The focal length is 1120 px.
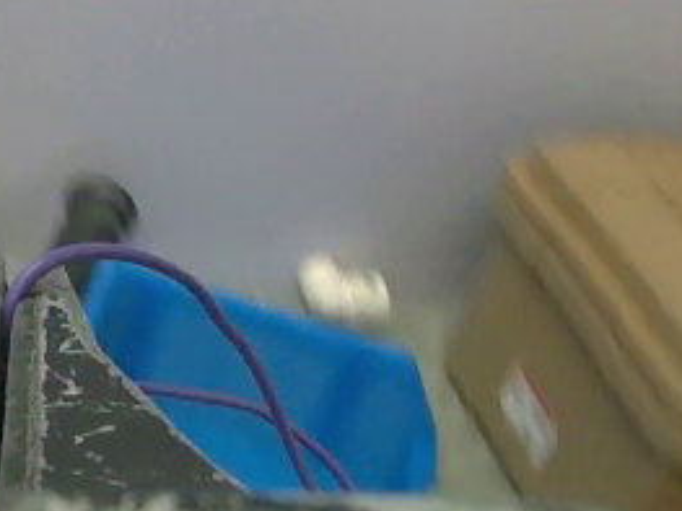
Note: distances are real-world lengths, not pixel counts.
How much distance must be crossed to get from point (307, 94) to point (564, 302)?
21.7 centimetres

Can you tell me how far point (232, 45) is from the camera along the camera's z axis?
2.498 ft

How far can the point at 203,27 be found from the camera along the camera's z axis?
0.746 meters

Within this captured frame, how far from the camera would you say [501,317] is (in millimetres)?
826

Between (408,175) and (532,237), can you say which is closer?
(532,237)

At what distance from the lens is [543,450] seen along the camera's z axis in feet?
2.593

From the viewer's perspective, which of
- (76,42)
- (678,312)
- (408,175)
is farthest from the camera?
(408,175)

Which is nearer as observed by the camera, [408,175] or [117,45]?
[117,45]

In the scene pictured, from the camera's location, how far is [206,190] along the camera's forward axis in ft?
2.737

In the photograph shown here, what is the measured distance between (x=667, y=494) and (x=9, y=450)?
0.662 m

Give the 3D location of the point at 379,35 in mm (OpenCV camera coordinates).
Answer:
(25, -151, 784)

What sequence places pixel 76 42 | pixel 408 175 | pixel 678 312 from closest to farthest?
pixel 678 312 → pixel 76 42 → pixel 408 175

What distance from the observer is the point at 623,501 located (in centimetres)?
72.3

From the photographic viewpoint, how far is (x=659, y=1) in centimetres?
81.9

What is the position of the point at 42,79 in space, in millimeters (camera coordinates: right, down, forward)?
(-202, -120, 741)

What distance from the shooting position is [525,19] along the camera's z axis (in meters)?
0.803

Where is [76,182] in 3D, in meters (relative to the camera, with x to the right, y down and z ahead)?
(-0.190, -0.052, 0.792)

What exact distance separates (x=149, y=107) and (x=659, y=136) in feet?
1.250

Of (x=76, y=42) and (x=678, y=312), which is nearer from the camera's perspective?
(x=678, y=312)

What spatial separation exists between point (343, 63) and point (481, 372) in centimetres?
24.2

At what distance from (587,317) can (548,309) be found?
51 millimetres

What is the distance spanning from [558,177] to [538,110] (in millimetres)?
115

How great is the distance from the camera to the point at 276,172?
838 mm
